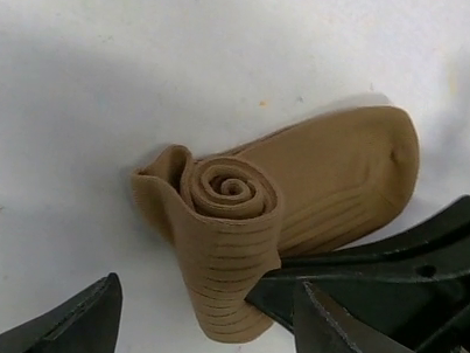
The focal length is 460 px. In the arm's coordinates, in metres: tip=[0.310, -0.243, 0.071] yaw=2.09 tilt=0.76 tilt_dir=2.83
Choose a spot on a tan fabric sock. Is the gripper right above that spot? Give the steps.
Tan fabric sock: at (308, 188)
Where the gripper would land: (131, 231)
Gap right in the image ≈ 0.092 m
Gap up in the image ≈ 0.006 m
Image right, in the arm's axes = (cos(yaw), sin(yaw)) = (cos(2.09), sin(2.09)) = (-0.496, 0.868)
Image up, in the arm's axes = (-sin(yaw), cos(yaw)) = (-0.868, -0.496)
Move = gap right * image right + gap up * image up = 0.092 * (-0.496, 0.868) + 0.006 * (-0.868, -0.496) = (-0.051, 0.077) m
Target = tip + move = (0.310, -0.243) + (-0.051, 0.077) = (0.259, -0.166) m
Distance to move = sqrt((-0.051)^2 + 0.077^2) = 0.092 m
Lined up (within 0.02 m)? 0.092 >= 0.02, so no
